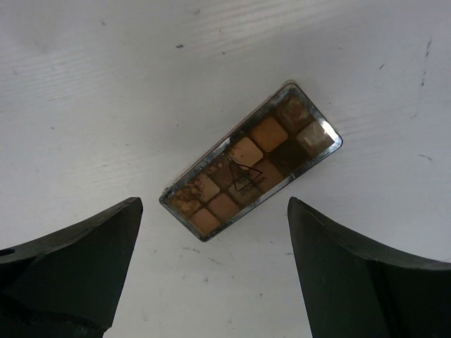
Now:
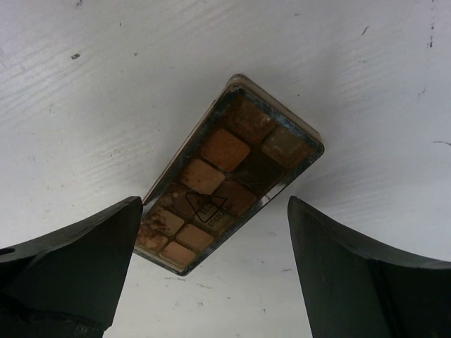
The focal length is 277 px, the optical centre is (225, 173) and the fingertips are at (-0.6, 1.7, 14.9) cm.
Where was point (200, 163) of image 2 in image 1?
[247, 141]
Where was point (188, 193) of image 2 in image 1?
[232, 164]
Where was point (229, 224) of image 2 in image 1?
[254, 199]
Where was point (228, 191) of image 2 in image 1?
[262, 168]
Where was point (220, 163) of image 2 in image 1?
[262, 144]
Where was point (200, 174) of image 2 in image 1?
[244, 151]
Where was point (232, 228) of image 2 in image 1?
[256, 202]
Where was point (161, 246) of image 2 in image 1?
[192, 211]
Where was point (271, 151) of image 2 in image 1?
[302, 141]
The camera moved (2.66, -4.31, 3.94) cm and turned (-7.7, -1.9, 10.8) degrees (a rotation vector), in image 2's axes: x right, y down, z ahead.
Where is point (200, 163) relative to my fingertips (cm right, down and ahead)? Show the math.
Match in image 1: (247, 141)
Lens distortion: small
With the camera's turn undone = (247, 141) rotated by (7.7, 1.9, -10.8) degrees = (247, 98)
Disparity in y = 98 - 163 = -65 px
Pixels from centre = 98 - 173 = -75 px
Depth = (focal length * move down - pixels from centre * move ahead) / disparity = (277 * (-4.31) - (-75) * 3.94) / (-65) = (-1193.87 - (-295.5)) / (-65) = -898.37 / (-65) = 13.8 cm
Right of the camera = (x - centre x) * depth / focal length = (200 - 225) * 13.8 / 277 = -1.2 cm
Down from the camera = (y - centre y) * depth / focal length = (163 - 173) * 13.8 / 277 = -0.5 cm
Offset = (right, down, depth) - fingertips = (-1.2, -0.5, 13.8) - (-0.6, 1.7, 14.9) = (-0.6, -2.2, -1.1) cm
Would closing now pinch that exact spot? no
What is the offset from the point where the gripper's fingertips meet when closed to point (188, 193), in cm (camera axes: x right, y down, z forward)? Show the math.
Match in image 1: (232, 164)
Lens distortion: small
With the camera's turn undone = (232, 164) rotated by (7.7, 1.9, -10.8) degrees = (236, 124)
Disparity in y = 124 - 193 = -69 px
Pixels from centre = 124 - 173 = -49 px
Depth = (focal length * move down - pixels from centre * move ahead) / disparity = (277 * (-4.31) - (-49) * 3.94) / (-69) = (-1193.87 - (-193.06)) / (-69) = -1000.81 / (-69) = 14.5 cm
Right of the camera = (x - centre x) * depth / focal length = (188 - 225) * 14.5 / 277 = -1.9 cm
Down from the camera = (y - centre y) * depth / focal length = (193 - 173) * 14.5 / 277 = 1.0 cm
Offset = (right, down, depth) - fingertips = (-1.9, 1.0, 14.5) - (-0.6, 1.7, 14.9) = (-1.3, -0.7, -0.4) cm
Would closing now pinch that exact spot? yes
